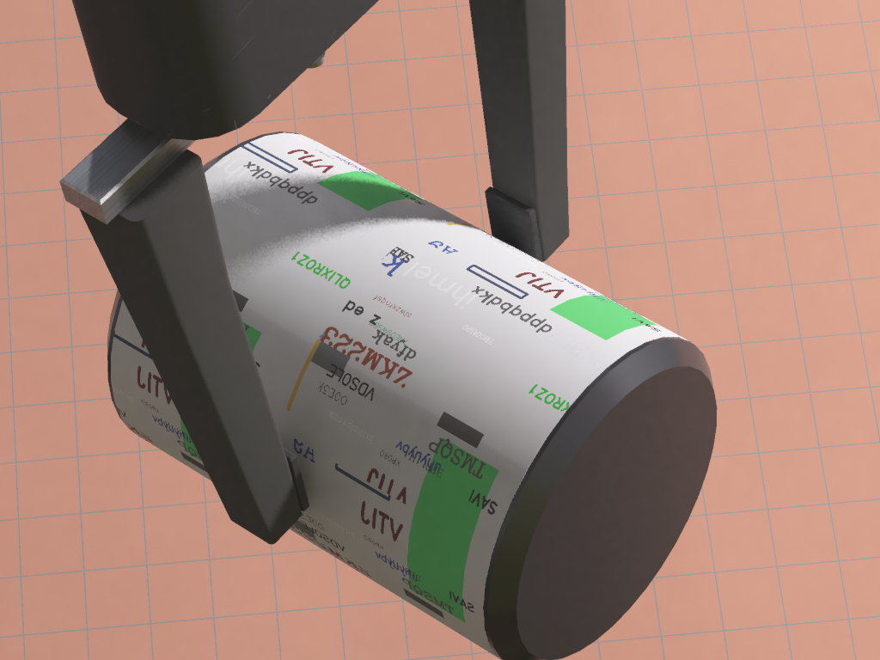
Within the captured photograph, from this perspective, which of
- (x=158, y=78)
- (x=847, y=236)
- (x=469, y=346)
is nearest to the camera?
(x=158, y=78)

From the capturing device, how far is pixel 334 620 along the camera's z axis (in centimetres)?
93.8

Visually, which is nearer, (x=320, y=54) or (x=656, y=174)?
(x=320, y=54)

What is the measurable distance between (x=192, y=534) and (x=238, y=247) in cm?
32.8

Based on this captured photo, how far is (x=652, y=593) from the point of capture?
94.2 centimetres

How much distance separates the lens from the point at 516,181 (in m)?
0.64

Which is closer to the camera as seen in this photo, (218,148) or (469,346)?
(469,346)

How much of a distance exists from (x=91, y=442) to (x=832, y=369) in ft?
0.76

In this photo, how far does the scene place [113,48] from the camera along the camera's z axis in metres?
0.52

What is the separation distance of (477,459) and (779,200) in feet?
1.39

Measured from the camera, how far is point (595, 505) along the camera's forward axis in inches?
24.16

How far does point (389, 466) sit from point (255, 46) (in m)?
0.12

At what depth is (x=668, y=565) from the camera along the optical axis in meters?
0.95

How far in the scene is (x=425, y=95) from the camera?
1020 millimetres

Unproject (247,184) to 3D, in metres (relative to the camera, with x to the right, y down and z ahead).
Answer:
(-0.040, -0.030, 0.643)

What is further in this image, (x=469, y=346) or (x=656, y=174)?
(x=656, y=174)

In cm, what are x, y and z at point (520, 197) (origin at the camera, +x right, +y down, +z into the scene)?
(1.7, -2.7, 64.6)

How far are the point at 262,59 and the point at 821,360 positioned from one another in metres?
0.48

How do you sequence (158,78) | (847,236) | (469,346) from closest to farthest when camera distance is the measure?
1. (158,78)
2. (469,346)
3. (847,236)

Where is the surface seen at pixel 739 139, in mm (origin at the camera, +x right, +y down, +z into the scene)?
(97, -62, 1014)

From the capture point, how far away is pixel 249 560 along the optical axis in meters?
0.95

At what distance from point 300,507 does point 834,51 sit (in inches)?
17.82

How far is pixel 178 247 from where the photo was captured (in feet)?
1.78
